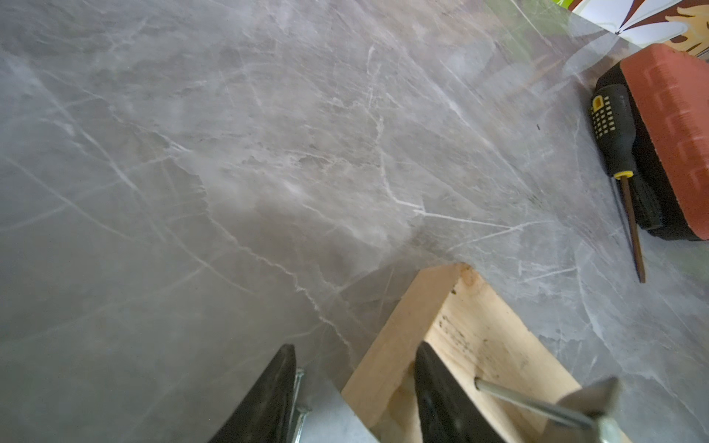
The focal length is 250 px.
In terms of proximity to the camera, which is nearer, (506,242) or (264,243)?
(264,243)

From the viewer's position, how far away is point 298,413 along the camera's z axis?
11.4 centimetres

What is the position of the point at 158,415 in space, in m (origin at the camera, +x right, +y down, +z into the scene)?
(-0.077, 0.073, 0.099)

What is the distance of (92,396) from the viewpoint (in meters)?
0.094

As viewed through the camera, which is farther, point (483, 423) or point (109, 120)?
point (109, 120)

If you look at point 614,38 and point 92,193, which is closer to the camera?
point 92,193

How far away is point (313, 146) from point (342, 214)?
0.145 ft

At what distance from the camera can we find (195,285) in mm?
114

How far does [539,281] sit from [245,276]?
20.5cm

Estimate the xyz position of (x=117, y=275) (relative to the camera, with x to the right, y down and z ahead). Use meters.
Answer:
(-0.100, 0.023, 0.106)

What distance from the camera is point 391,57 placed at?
19.8 centimetres

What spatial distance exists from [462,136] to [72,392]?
0.253 metres

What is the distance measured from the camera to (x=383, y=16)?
0.209m

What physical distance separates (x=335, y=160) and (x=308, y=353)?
103 mm

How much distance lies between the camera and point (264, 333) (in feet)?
0.388

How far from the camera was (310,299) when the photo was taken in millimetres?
129

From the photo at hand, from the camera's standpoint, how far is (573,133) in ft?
0.853

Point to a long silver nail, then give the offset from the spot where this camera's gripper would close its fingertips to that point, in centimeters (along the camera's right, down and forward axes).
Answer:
(528,404), offset (6.1, 1.0, -0.9)

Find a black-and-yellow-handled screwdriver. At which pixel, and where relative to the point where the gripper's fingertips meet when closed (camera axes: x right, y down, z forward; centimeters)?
(614,130), offset (26.6, -13.5, 15.8)
